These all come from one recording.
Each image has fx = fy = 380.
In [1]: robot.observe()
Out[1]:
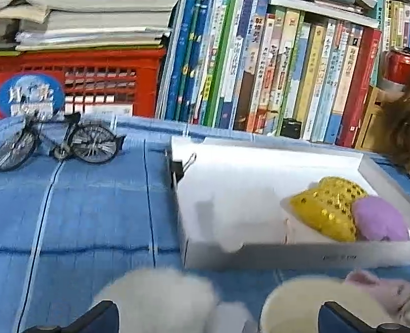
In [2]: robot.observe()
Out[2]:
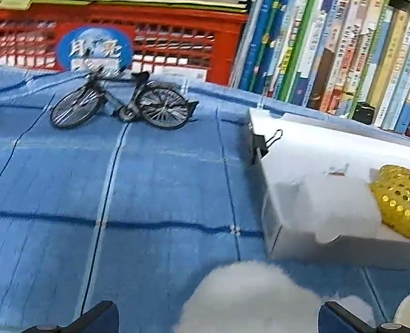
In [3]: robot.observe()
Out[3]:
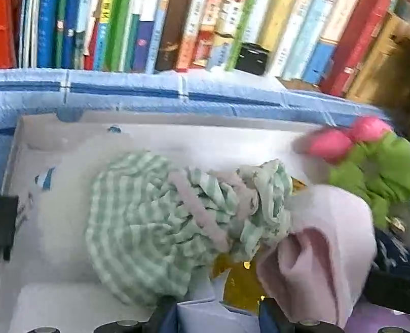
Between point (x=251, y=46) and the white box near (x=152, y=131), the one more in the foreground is the white box near (x=152, y=131).
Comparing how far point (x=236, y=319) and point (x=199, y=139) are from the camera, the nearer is point (x=236, y=319).
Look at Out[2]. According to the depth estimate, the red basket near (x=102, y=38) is 47.1 centimeters from the camera.
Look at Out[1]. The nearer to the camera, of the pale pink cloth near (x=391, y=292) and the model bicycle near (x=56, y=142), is the pale pink cloth.
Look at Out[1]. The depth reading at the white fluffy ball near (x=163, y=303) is 21.8 centimeters.
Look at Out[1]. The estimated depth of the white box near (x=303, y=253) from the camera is 32.3 centimeters.
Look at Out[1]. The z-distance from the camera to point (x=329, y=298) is 19.1 centimeters.
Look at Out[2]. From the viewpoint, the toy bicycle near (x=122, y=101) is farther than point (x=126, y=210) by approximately 15.0 centimeters.
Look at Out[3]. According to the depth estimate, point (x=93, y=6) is 29.7 centimeters from the camera.
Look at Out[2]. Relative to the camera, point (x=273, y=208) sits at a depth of 28.7 centimeters.
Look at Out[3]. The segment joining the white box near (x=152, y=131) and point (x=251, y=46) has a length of 19.6 centimeters.
